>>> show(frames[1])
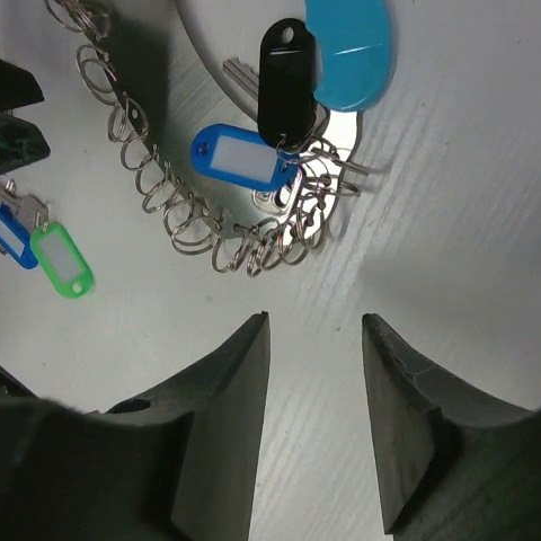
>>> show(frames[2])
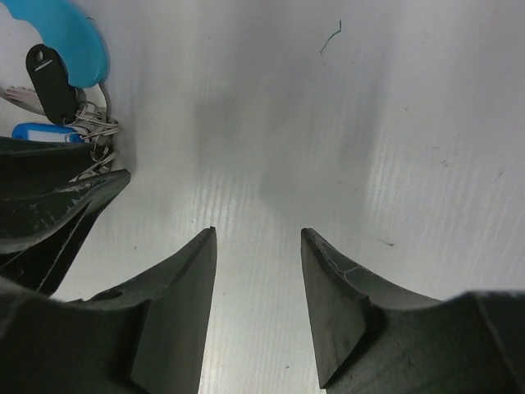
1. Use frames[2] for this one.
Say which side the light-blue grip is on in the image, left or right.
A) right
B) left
B
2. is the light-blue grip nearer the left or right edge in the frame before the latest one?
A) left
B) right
B
